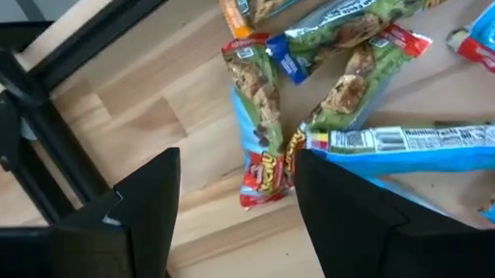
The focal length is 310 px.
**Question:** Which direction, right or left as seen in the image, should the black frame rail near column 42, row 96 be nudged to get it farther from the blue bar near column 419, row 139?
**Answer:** Left.

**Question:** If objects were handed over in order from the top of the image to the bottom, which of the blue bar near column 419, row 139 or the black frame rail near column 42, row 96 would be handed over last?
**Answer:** The blue bar.

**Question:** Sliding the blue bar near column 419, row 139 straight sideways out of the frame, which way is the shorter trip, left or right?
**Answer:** Right.

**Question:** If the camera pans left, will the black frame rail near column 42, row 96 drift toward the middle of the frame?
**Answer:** Yes.

